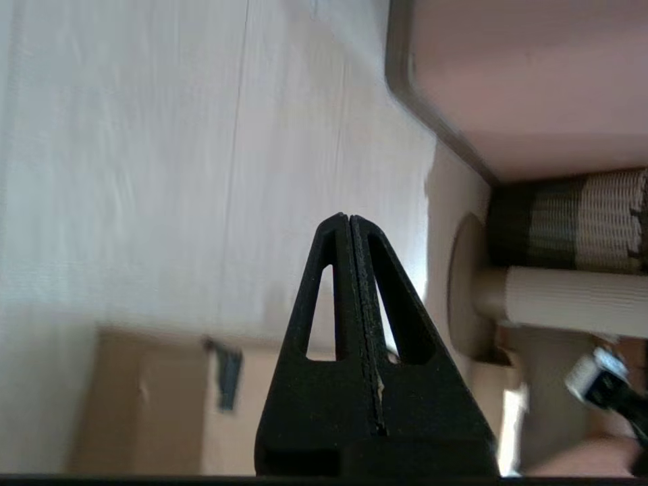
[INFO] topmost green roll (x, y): topmost green roll not found
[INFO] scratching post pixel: <586, 283>
